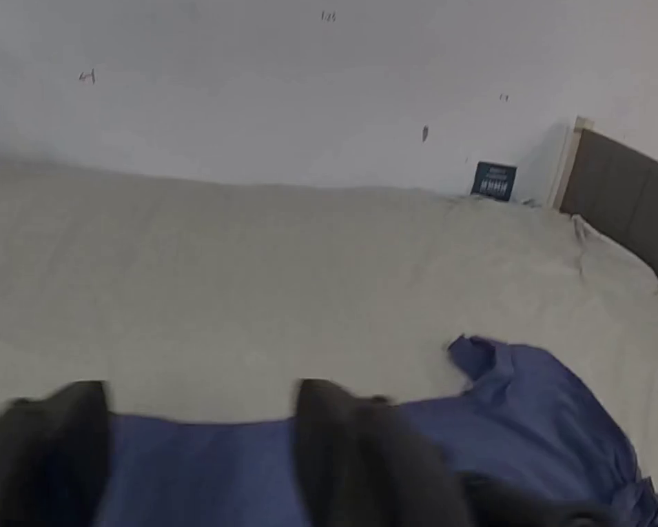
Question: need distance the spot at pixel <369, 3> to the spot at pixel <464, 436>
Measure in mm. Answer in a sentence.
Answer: In the real scene, the spot at pixel <369, 3> and the spot at pixel <464, 436> are separated by 990 millimeters, point to point.

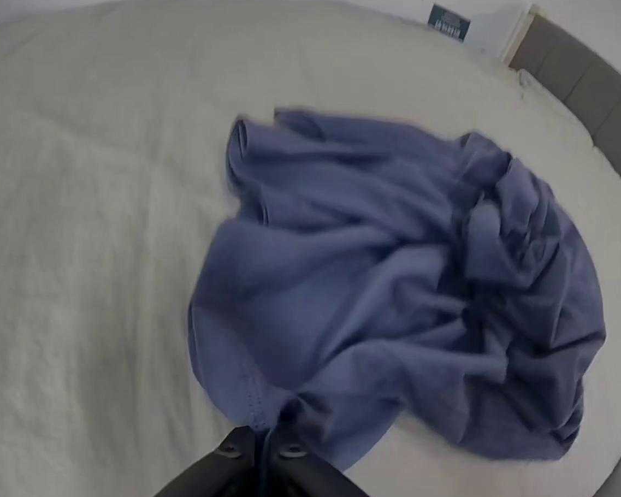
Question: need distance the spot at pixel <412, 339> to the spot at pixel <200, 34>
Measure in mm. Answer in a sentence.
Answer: In the real scene, the spot at pixel <412, 339> and the spot at pixel <200, 34> are separated by 473 millimeters, point to point.

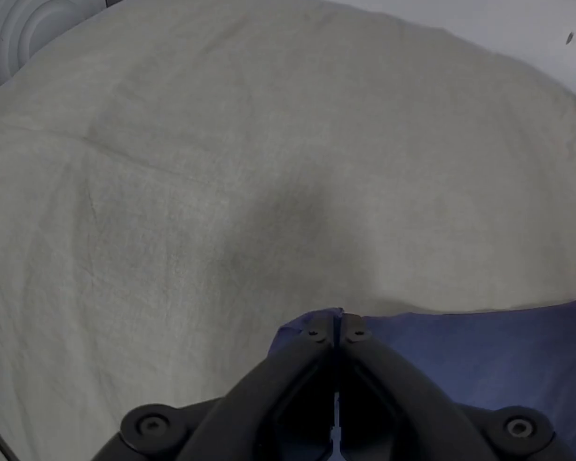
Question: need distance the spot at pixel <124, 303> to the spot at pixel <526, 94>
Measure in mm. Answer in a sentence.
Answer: In the real scene, the spot at pixel <124, 303> and the spot at pixel <526, 94> are separated by 729 millimeters, point to point.

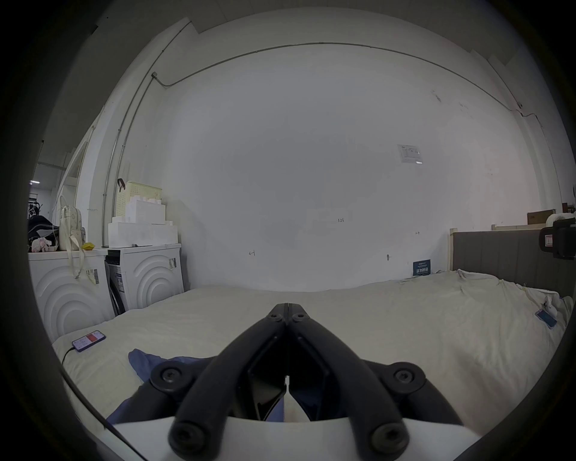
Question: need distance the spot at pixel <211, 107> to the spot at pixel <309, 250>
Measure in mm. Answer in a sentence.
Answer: In the real scene, the spot at pixel <211, 107> and the spot at pixel <309, 250> are separated by 1696 millimeters, point to point.

